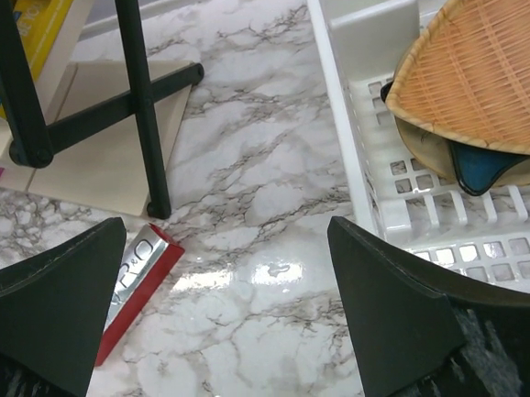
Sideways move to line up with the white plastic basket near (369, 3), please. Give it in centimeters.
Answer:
right 14.9 cm
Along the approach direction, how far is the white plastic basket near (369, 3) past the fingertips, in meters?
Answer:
0.309 m
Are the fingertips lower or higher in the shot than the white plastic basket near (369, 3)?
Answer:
lower
